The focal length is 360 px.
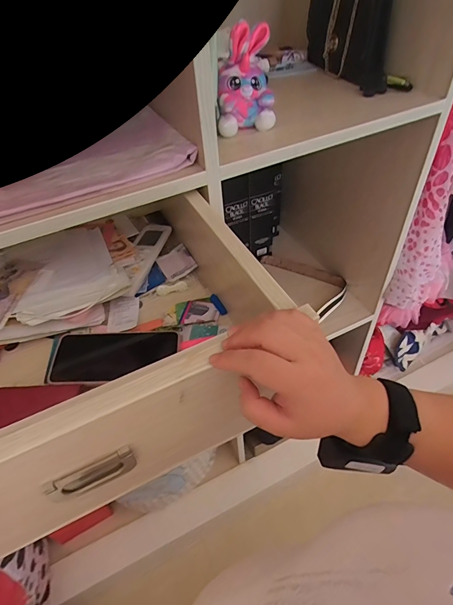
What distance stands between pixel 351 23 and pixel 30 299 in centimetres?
65.0

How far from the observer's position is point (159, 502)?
105.9 centimetres

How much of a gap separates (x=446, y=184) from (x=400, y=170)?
8.9 centimetres

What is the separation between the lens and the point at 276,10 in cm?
85.4

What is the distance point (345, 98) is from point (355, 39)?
8.8 cm

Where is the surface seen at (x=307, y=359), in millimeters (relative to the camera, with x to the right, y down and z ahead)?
(62, 44, 280)

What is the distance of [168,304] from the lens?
0.542 meters

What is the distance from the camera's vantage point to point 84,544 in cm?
107.8

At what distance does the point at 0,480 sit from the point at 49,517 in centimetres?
9.0

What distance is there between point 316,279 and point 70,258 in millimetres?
717

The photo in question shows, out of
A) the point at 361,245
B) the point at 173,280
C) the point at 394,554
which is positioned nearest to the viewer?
the point at 394,554

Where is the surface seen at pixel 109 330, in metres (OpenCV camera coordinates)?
(-0.163, 0.039, 0.510)

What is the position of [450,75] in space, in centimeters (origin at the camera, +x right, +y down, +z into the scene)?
(33.3, -33.6, 54.1)

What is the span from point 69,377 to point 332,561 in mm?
571

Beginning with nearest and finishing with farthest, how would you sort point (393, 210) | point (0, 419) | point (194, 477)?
point (0, 419) < point (393, 210) < point (194, 477)

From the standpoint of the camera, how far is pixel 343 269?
100.8cm

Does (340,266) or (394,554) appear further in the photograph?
(340,266)

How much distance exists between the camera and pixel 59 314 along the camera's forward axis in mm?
478

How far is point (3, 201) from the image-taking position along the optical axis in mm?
431

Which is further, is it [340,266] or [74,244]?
[340,266]

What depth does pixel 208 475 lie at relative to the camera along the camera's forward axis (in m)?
1.182

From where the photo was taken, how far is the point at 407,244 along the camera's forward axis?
2.593ft

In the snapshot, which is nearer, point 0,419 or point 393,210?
point 0,419
